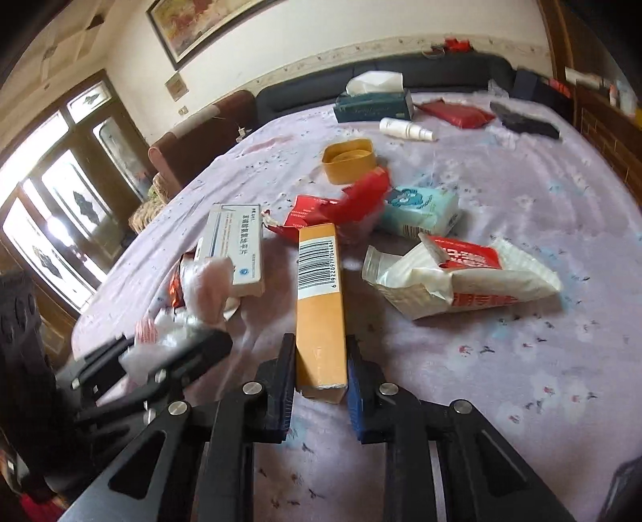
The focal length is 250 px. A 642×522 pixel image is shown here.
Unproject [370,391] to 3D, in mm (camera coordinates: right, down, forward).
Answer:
(18, 39, 78)

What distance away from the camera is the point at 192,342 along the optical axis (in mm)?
120

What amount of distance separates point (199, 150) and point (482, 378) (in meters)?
1.820

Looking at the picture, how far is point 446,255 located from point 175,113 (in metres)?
3.166

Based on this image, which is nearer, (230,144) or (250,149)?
(250,149)

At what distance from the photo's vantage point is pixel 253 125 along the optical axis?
1643 millimetres

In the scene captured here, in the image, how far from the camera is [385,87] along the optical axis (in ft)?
1.128

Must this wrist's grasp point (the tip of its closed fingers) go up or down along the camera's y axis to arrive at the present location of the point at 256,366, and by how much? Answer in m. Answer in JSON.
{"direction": "down", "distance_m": 0.026}

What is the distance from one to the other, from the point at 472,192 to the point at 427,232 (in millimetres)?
95

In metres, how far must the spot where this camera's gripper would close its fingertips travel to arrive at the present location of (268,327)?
0.062

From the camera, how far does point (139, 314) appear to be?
250 millimetres

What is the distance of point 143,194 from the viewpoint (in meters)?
2.642

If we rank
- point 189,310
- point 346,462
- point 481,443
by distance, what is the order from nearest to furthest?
point 481,443, point 346,462, point 189,310

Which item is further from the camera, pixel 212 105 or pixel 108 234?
pixel 108 234

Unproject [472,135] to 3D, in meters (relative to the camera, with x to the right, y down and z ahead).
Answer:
(0.234, -0.214, 0.269)

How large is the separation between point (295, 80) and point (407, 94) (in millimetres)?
1466

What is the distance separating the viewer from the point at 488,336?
11.9 cm

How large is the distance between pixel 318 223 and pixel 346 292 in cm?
5.3

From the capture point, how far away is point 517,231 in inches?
6.01

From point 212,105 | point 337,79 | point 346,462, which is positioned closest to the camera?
point 346,462

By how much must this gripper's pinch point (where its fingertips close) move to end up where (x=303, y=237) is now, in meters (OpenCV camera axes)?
(-0.009, -0.061, 0.018)

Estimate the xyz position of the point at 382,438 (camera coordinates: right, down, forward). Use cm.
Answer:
(2.1, 5.1, 6.4)

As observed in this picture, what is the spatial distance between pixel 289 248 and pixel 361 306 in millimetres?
97

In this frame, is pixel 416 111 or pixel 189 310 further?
pixel 416 111

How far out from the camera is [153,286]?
27.8 centimetres

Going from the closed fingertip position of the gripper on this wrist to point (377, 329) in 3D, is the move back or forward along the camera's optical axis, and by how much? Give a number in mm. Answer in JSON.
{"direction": "forward", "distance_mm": 21}

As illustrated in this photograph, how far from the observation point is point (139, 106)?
6.506 ft
